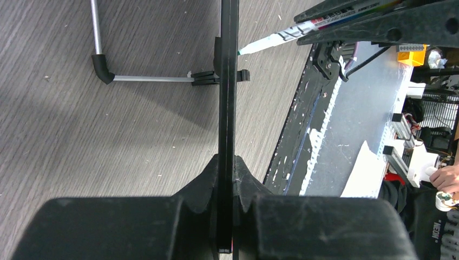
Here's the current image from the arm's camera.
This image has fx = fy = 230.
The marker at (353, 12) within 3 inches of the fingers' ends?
No
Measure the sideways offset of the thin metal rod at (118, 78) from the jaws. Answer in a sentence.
The sideways correction needed to align the end effector with the thin metal rod at (118, 78) is 4.0 inches left.
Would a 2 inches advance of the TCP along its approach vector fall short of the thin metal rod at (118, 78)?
Yes
